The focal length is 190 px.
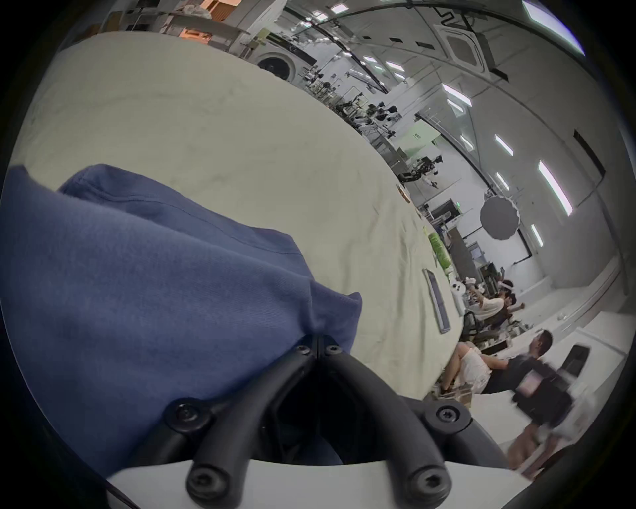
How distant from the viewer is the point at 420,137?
4.217m

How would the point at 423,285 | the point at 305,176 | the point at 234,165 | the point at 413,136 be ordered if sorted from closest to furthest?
the point at 234,165 → the point at 305,176 → the point at 423,285 → the point at 413,136

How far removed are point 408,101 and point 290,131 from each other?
25.740 feet

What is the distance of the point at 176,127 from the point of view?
110mm

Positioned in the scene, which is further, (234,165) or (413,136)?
(413,136)

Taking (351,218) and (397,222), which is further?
(397,222)

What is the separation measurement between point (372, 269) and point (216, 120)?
0.256 meters

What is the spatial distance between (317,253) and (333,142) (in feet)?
1.176

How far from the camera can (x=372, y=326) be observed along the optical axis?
0.184 m

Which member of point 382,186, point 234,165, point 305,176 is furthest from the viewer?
point 382,186

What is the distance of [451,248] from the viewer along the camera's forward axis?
2.798 meters

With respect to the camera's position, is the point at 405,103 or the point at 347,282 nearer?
the point at 347,282

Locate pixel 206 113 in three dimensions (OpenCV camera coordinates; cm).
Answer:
(-12.5, -15.8, 14.4)

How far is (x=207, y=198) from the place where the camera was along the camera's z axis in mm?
102

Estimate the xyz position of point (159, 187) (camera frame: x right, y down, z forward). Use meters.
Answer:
(-0.080, -0.034, 0.068)

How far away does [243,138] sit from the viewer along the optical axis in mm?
171

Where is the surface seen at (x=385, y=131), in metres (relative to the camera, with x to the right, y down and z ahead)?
(1.803, -3.314, 4.129)

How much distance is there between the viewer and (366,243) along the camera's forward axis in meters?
0.249

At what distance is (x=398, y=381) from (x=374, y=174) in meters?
0.534

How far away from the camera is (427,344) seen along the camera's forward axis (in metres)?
0.255

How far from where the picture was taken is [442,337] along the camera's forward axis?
1.044 ft

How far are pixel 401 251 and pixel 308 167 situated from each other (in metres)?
0.232

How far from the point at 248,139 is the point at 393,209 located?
0.392 metres
